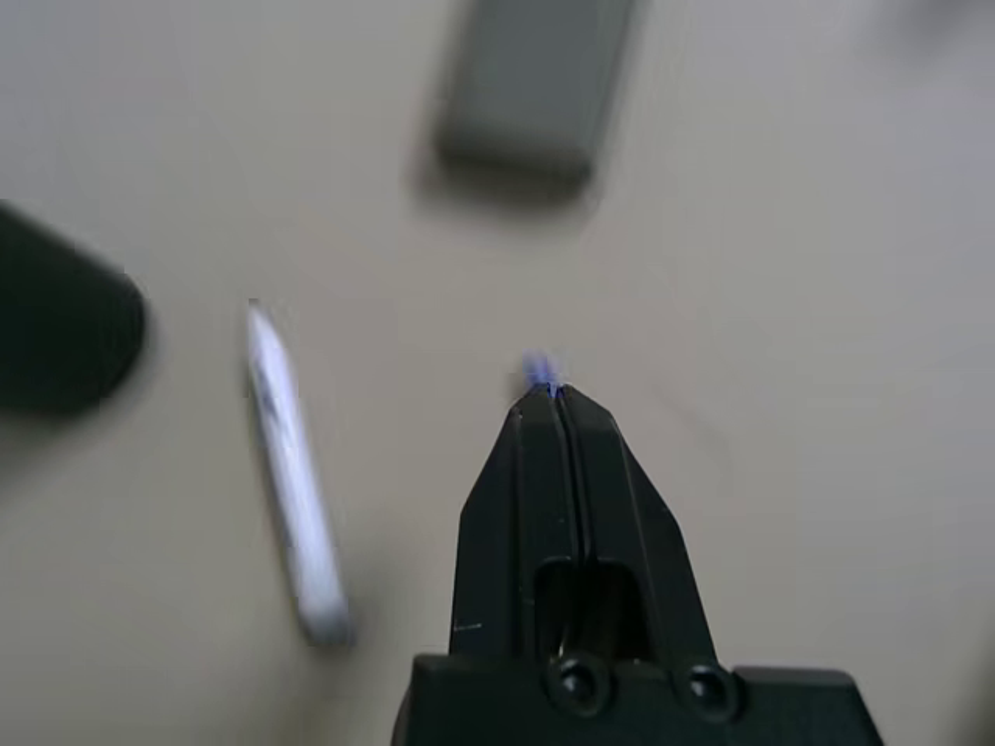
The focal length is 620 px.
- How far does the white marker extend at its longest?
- It's 5.0 inches long.
